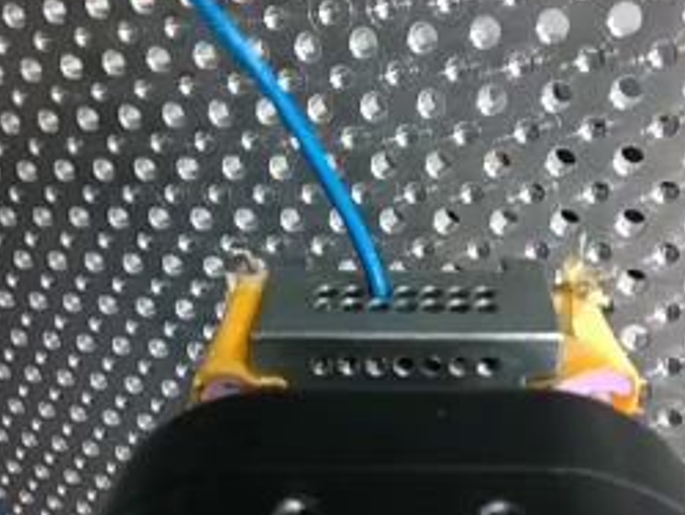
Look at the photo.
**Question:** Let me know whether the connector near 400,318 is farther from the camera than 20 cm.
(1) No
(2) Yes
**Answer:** 1

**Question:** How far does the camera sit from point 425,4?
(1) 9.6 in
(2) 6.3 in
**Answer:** 1

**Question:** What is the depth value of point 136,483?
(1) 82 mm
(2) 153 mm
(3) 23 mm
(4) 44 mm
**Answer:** 1

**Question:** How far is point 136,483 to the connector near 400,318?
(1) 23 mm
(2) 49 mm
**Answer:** 2

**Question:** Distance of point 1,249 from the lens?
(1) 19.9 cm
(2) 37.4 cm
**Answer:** 2

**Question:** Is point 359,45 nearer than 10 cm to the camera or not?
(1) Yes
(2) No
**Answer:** 2

